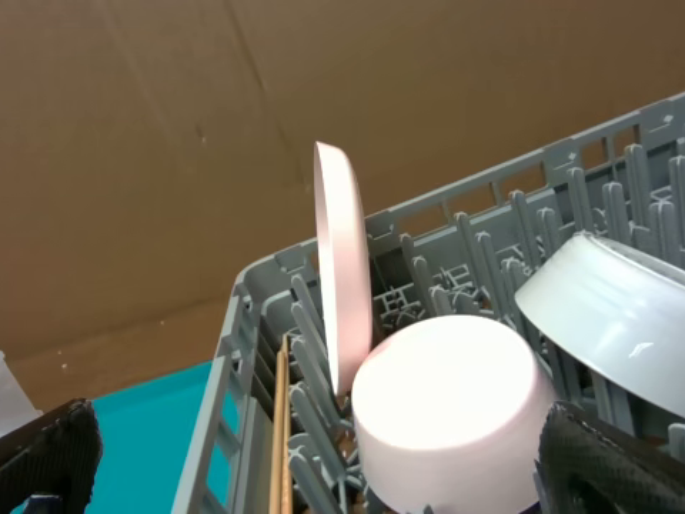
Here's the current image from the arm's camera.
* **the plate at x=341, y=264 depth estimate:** 26.3 cm
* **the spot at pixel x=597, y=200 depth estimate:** 45.2 cm
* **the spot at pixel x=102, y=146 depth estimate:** 60.3 cm
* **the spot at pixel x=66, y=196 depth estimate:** 64.1 cm
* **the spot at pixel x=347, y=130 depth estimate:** 56.7 cm
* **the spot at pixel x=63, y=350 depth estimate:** 74.4 cm
